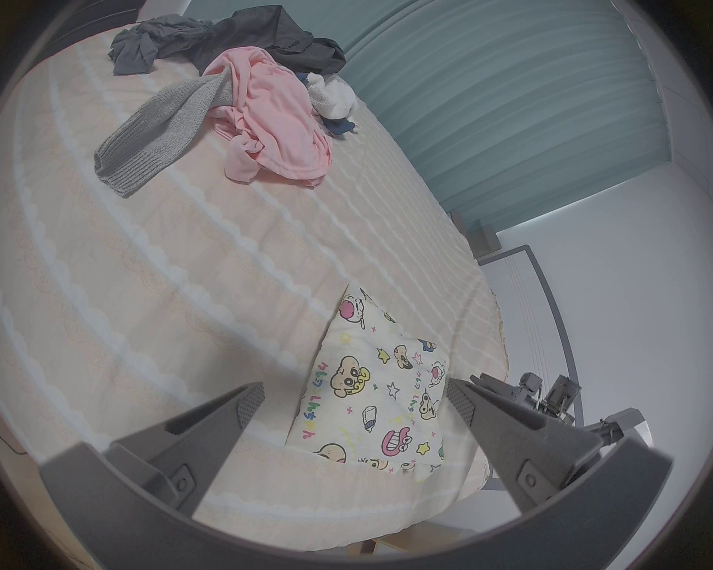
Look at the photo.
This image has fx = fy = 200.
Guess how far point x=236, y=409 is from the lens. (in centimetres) Roughly 6 cm.
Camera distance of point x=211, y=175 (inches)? I'd estimate 7 in.
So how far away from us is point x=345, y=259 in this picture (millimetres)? Roughly 316 mm.
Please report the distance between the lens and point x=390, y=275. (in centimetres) Maybe 40 cm.
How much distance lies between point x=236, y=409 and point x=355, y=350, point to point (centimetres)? Around 16 cm.
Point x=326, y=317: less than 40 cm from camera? yep
